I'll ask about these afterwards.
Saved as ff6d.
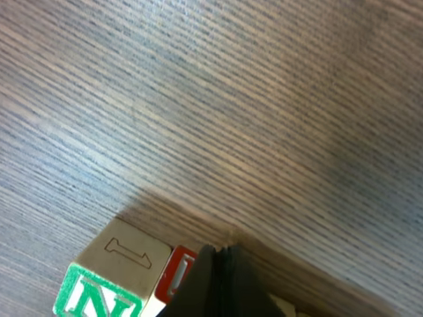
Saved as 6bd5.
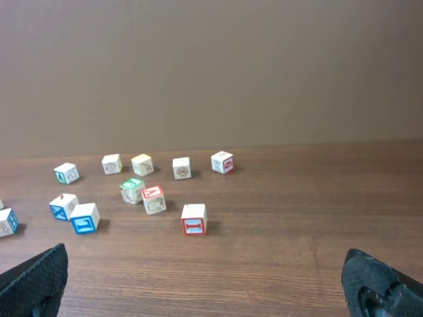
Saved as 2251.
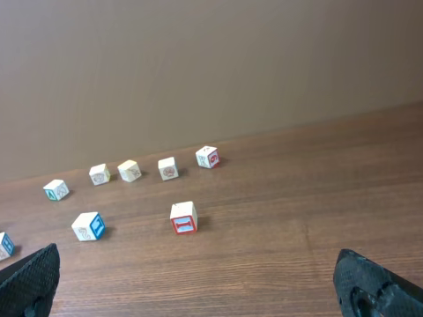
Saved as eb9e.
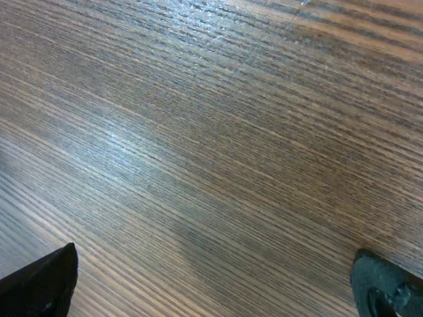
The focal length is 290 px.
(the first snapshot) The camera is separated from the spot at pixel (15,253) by 15 cm.
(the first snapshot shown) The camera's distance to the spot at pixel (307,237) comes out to 11 cm.
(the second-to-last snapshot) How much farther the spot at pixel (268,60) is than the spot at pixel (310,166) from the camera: 9 cm.
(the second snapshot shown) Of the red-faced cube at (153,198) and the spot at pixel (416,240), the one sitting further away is the red-faced cube at (153,198).
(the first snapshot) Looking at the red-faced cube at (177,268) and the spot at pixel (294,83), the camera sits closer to the spot at pixel (294,83).
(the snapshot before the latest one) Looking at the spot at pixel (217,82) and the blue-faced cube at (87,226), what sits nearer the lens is the blue-faced cube at (87,226).
